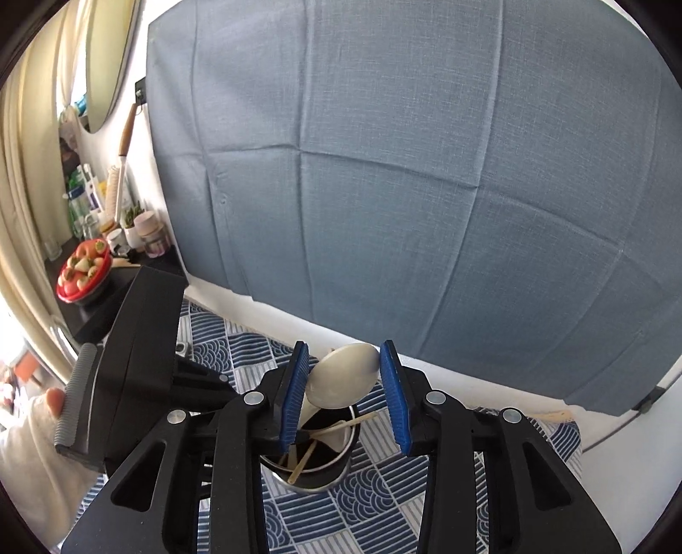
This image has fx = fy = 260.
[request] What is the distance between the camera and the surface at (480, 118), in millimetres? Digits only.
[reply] 188
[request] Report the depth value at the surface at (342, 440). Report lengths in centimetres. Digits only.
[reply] 20.3
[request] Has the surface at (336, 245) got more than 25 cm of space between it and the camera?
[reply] yep
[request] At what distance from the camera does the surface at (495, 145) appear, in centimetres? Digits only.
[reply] 19.6
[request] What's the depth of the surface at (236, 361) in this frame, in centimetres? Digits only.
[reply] 41.3
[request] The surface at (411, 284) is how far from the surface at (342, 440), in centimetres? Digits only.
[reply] 21.1
